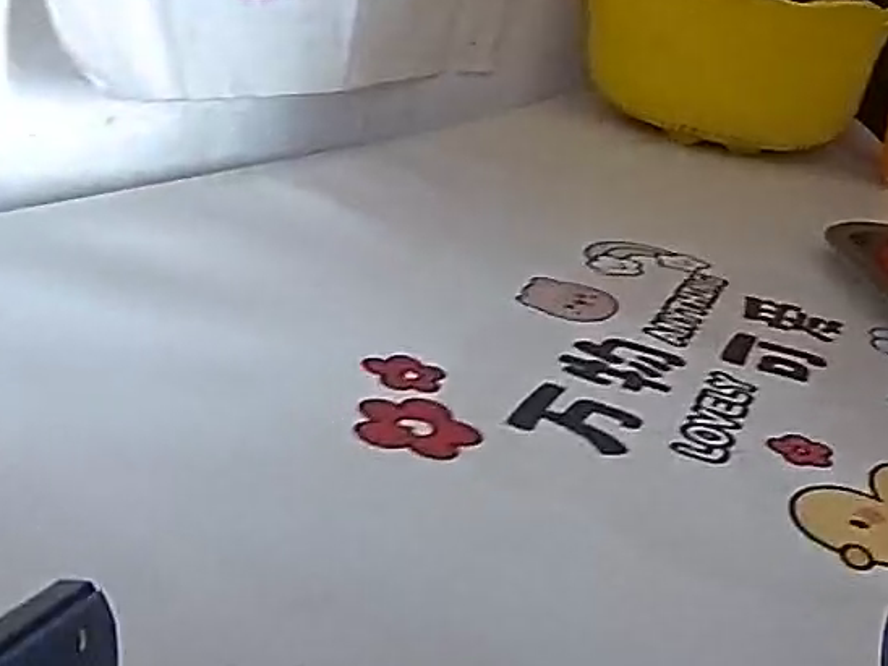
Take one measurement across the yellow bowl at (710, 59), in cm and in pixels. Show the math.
Physical span ≈ 16.6 cm
Edge pixels: (586, 26), (864, 85)
Span in the image = sqrt((864 - 586)^2 + (85 - 26)^2) = 284 px
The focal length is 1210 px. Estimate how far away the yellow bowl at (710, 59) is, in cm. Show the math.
Distance from the camera = focal length * physical span / span in the image = 1210 * 16.6 / 284 = 70.7 cm
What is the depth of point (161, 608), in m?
0.199
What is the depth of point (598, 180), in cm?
57.0
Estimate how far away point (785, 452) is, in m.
0.313
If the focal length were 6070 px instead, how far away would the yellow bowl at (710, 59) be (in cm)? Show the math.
Distance from the camera = focal length * physical span / span in the image = 6070 * 16.6 / 284 = 354.8 cm
